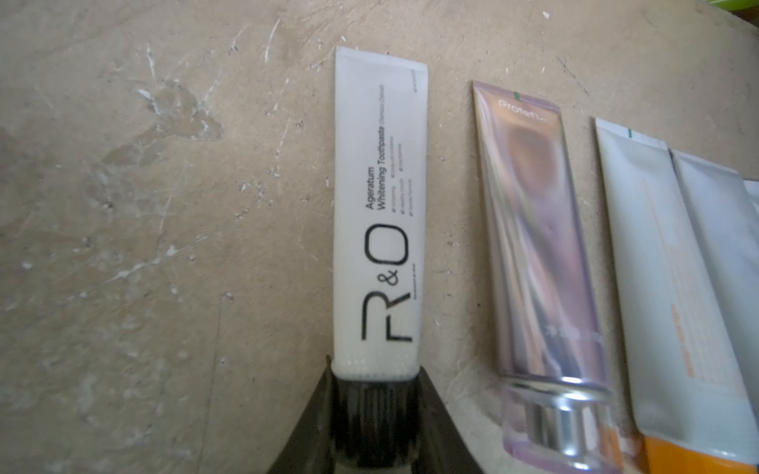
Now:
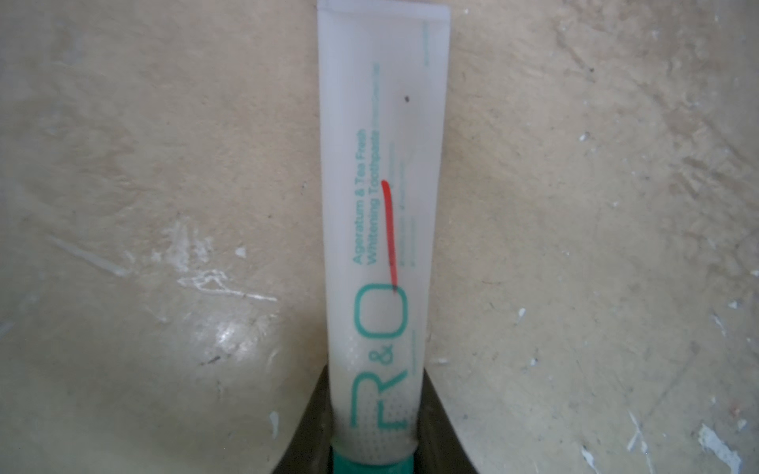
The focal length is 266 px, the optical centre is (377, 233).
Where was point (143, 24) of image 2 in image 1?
out of view
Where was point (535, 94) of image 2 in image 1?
out of view
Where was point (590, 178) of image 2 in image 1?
out of view
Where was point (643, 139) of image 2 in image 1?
out of view
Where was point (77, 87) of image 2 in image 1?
out of view
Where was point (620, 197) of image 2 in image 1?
out of view
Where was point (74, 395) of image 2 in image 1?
out of view
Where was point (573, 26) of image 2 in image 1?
out of view
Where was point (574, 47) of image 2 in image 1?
out of view
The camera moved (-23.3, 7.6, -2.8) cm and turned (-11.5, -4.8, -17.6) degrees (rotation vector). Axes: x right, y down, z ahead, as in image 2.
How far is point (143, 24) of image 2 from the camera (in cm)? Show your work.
Match in image 1: out of view, so can't triangulate
Estimated depth ≈ 9.2 cm
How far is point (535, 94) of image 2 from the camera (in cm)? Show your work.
Match in image 1: out of view, so can't triangulate
Estimated depth ≈ 11.4 cm
